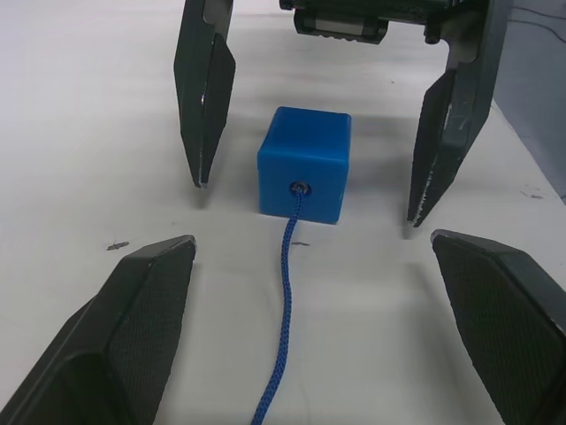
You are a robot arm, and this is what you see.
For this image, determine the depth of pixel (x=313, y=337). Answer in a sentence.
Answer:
Seen from the camera, pixel (x=313, y=337) lies at a depth of 9.7cm.
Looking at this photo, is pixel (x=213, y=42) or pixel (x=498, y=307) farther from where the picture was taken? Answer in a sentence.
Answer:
Comparing pixel (x=498, y=307) and pixel (x=213, y=42), the more distant object is pixel (x=213, y=42).
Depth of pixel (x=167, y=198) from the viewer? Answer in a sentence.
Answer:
Relative to the camera, pixel (x=167, y=198) sits at a depth of 13.3cm.
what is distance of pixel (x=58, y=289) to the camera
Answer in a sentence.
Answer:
From the lens, pixel (x=58, y=289) is about 10.7cm away.
